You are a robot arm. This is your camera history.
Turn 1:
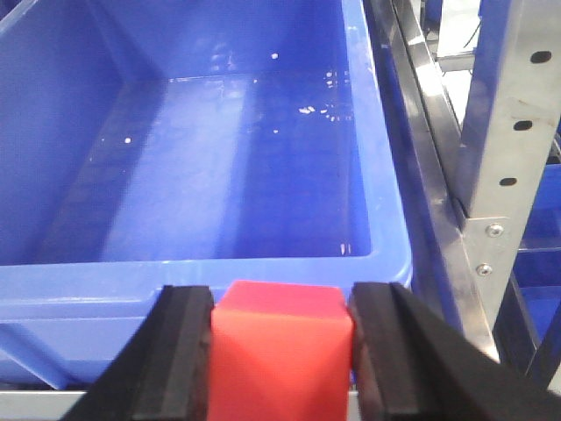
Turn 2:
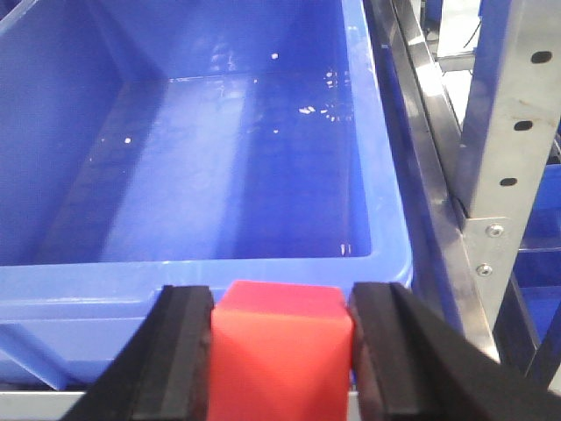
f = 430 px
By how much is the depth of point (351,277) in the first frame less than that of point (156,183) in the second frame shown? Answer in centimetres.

29.6 cm

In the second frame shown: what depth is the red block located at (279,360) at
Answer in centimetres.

9.8 cm

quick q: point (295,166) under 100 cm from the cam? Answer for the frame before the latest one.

yes

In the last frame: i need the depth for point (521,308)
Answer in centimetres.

56.4 cm

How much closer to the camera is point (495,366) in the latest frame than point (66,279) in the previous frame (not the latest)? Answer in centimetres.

13.8 cm

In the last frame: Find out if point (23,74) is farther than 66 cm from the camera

no

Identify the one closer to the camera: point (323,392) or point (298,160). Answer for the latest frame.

point (323,392)

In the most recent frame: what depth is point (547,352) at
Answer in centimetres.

45.9 cm

